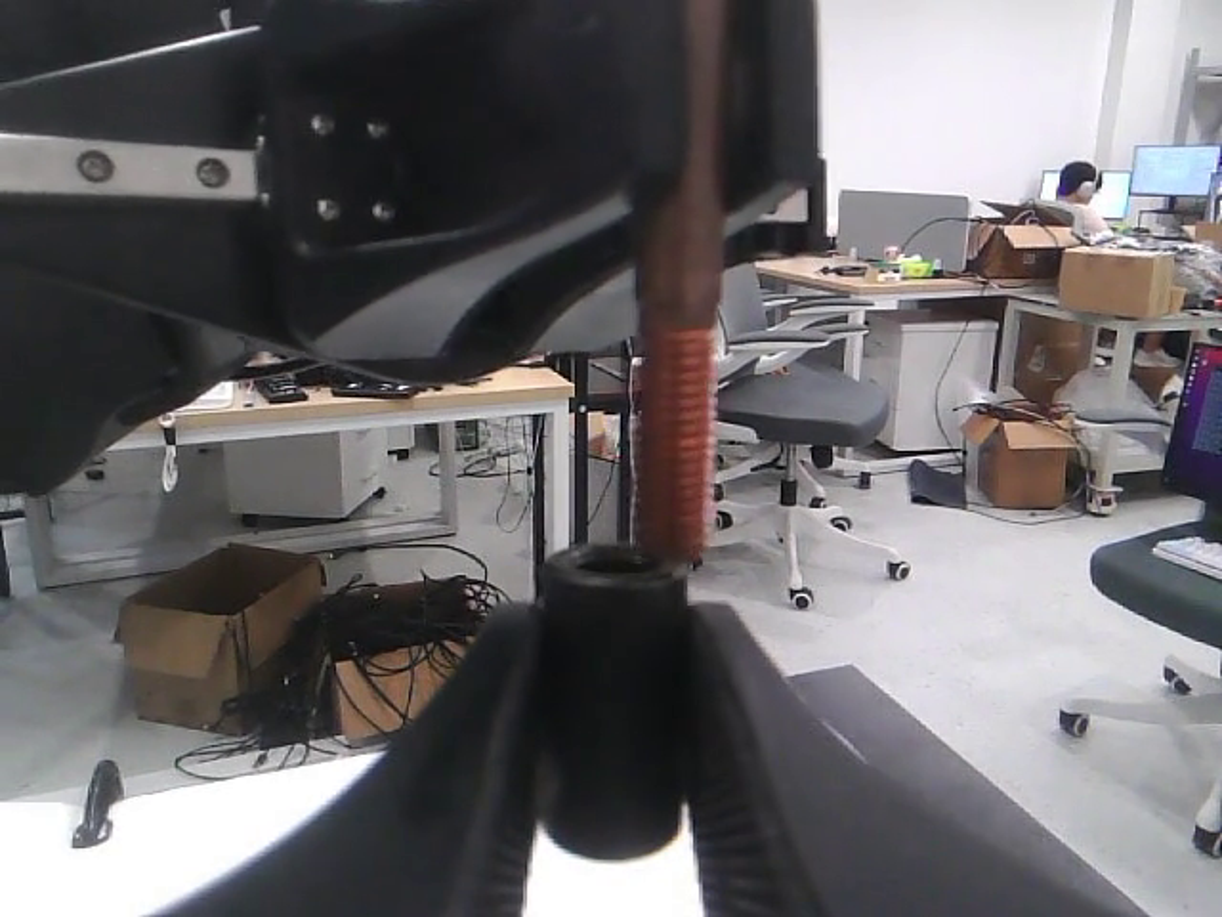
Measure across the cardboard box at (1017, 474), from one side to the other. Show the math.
True span ≈ 27.6 cm
Edges: (1015, 506), (1021, 420)
Apparent span = √((1021 - 1015)² + (506 - 420)²) = 86 px
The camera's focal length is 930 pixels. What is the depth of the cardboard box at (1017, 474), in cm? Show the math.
Depth = focal length · true span / apparent span = 930 · 27.6 / 86 = 298.5 cm
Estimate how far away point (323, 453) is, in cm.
277.5
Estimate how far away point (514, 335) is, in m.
0.156
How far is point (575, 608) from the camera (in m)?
0.105
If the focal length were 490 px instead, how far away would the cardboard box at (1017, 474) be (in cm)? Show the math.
Depth = focal length · true span / apparent span = 490 · 27.6 / 86 = 157.3 cm
